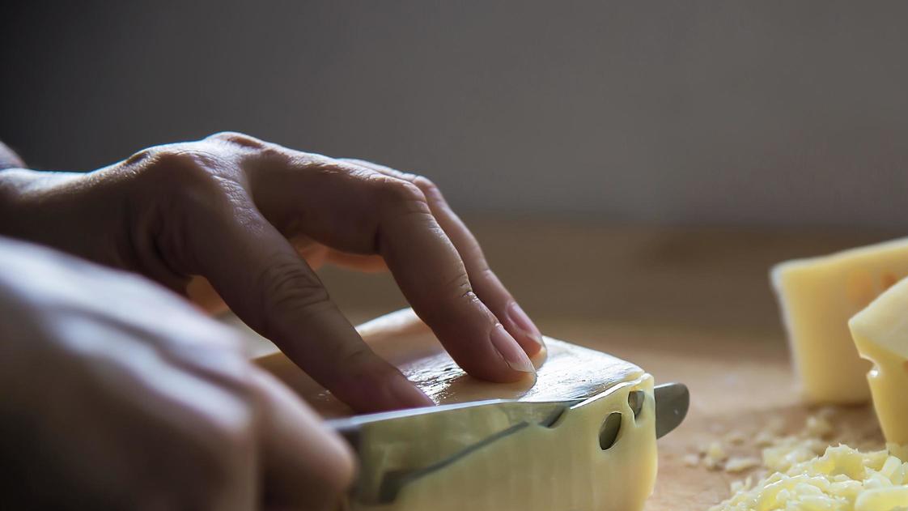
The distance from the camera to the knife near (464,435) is fifty-two centimetres.
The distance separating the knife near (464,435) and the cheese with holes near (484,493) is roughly two centimetres.
